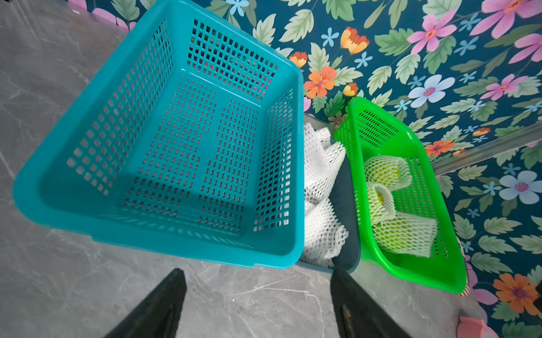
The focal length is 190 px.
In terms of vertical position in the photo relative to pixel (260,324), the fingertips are further up.
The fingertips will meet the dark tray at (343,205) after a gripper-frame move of 6.1 inches to the right, 5.1 inches down and 9.0 inches forward.
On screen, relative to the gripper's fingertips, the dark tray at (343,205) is higher.
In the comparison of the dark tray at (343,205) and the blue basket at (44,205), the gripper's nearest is the blue basket.
